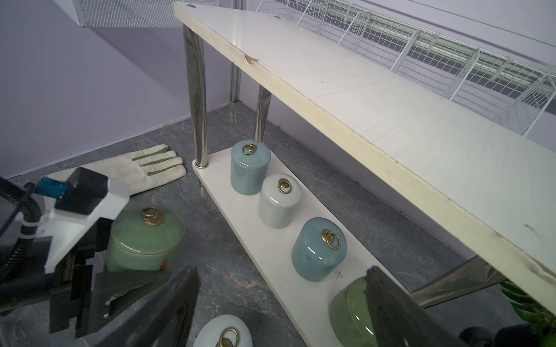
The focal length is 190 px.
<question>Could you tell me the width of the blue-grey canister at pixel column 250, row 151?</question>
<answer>7.1 cm.</answer>
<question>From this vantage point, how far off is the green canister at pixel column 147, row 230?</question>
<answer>23.6 cm.</answer>
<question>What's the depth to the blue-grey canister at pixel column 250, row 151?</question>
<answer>38.2 cm.</answer>
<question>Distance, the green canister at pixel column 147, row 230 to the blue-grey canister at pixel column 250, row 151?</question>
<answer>20.6 cm.</answer>
